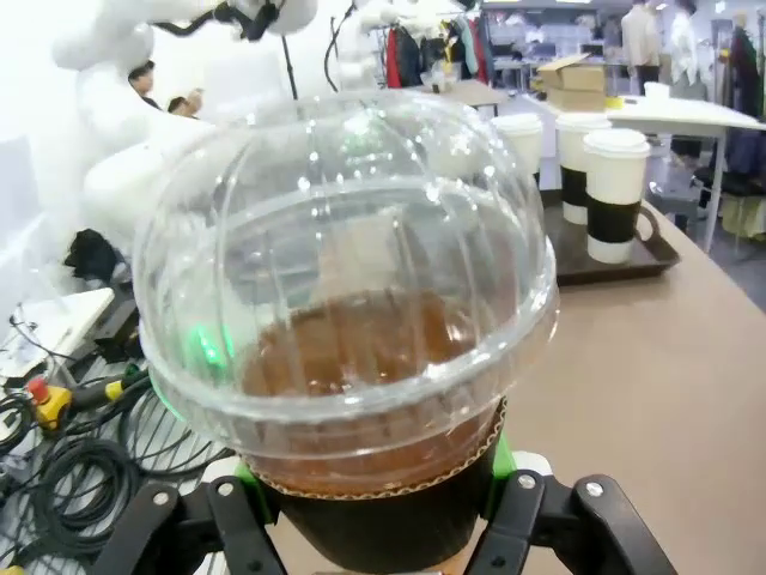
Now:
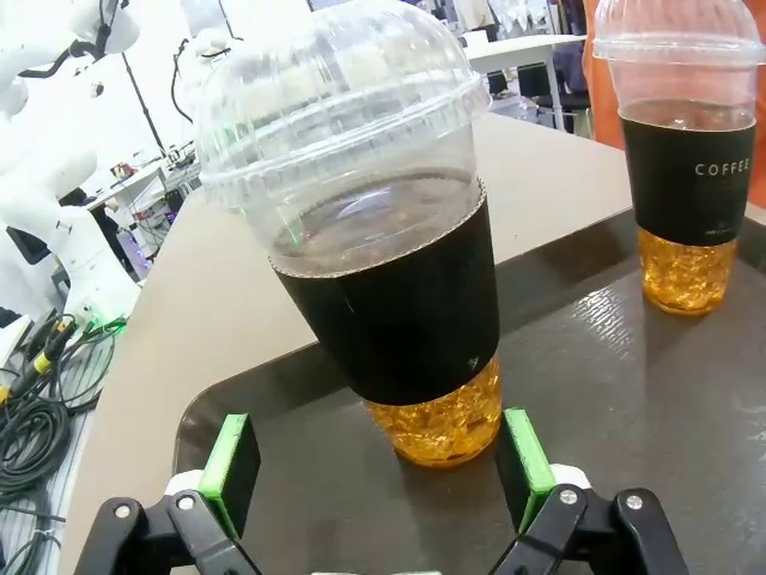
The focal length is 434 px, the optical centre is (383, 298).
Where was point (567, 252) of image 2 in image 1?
out of view
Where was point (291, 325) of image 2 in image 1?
out of view
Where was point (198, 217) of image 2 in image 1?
hidden
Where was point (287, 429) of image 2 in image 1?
out of view
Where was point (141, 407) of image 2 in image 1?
out of view
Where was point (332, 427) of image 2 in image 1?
out of view
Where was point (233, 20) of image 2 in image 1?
out of view
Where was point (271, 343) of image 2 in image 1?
out of view
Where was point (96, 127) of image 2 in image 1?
[232, 74]
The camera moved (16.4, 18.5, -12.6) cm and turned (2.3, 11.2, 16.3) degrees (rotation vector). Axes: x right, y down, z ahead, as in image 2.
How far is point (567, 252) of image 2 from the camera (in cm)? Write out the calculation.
Match in image 1: out of view, so can't triangulate
Depth by eye ≈ 25.9 cm
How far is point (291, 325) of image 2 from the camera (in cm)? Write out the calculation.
Match in image 1: out of view, so can't triangulate
Depth by eye ≈ 32.7 cm
